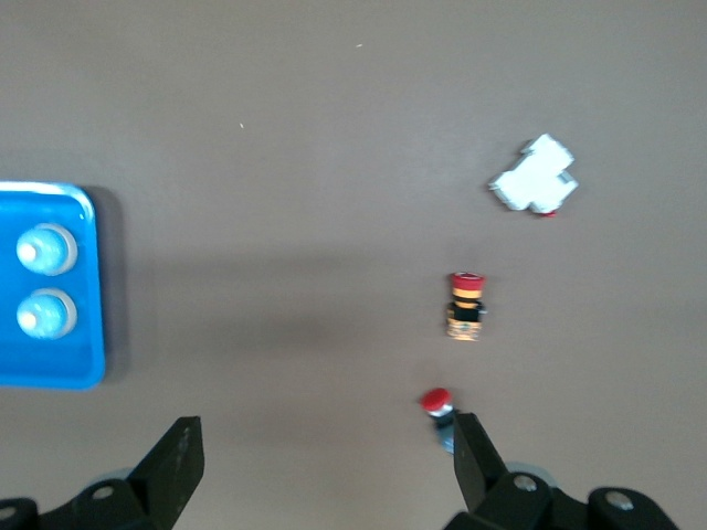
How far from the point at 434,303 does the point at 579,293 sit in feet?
0.56

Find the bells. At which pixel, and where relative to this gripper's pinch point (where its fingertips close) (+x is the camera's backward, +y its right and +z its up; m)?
(46, 250), offset (-0.354, -0.368, 0.080)

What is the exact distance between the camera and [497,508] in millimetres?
94

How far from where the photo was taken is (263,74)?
0.50m

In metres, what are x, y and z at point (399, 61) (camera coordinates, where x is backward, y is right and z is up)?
(-0.487, 0.049, 0.235)

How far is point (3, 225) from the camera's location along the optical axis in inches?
21.86

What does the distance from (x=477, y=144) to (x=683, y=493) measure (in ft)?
1.67

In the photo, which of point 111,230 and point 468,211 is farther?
point 111,230

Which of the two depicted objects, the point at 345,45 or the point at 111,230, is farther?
the point at 111,230

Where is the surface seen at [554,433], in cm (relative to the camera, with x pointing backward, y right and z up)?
(-53.7, 25.0, -21.1)

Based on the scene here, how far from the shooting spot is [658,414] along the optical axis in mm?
522

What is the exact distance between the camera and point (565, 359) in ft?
1.71

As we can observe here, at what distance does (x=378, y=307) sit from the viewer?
53.1 cm

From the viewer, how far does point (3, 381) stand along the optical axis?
0.57 meters

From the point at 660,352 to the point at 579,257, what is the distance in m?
0.15

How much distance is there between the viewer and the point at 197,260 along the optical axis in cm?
54.2

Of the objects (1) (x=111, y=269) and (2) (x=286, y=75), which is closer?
(2) (x=286, y=75)

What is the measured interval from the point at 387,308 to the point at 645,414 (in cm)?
34.6
